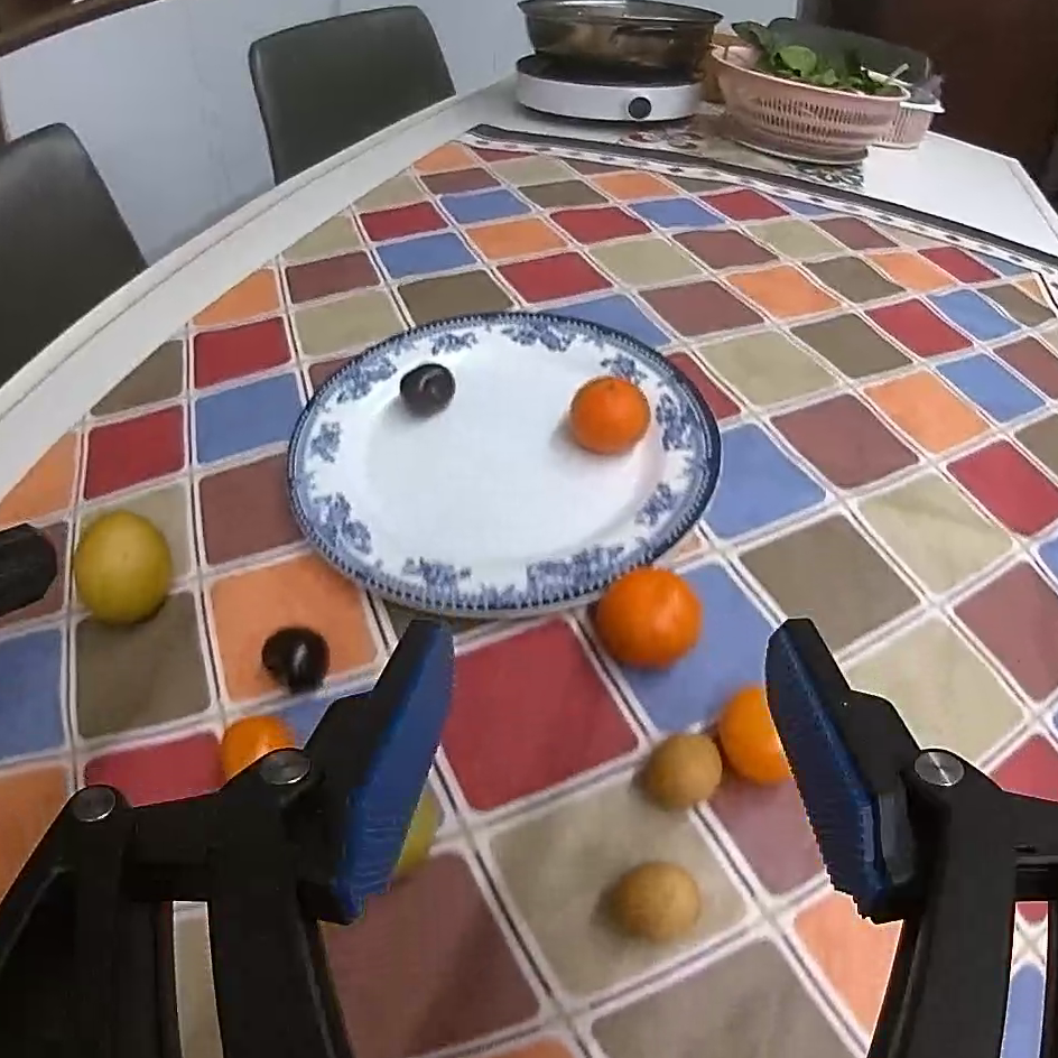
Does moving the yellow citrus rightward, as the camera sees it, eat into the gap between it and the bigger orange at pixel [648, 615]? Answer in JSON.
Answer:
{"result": "yes"}
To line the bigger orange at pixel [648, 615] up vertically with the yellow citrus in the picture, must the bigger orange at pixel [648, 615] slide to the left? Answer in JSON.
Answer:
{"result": "yes"}
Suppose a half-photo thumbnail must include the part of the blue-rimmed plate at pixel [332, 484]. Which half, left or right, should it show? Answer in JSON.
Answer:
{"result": "left"}
